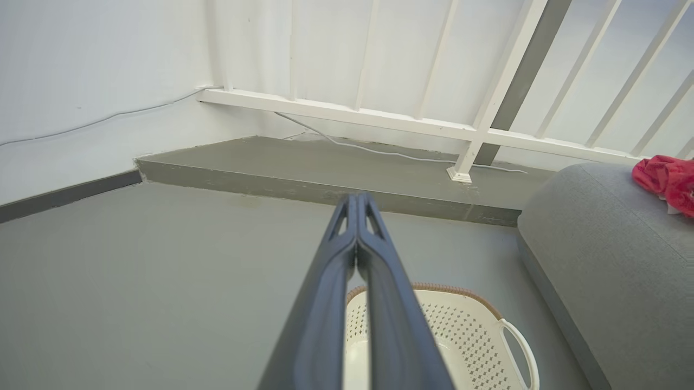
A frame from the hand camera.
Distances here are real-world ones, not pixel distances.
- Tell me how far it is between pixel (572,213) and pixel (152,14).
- Roughly 105.2 cm
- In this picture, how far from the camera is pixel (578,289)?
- Roughly 49.4 cm
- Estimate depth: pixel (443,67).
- Roughly 95.1 cm
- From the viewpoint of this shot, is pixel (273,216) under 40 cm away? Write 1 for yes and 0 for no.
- 0
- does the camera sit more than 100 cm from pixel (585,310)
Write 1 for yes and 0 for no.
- 0
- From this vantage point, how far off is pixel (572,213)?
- Roughly 54.4 cm
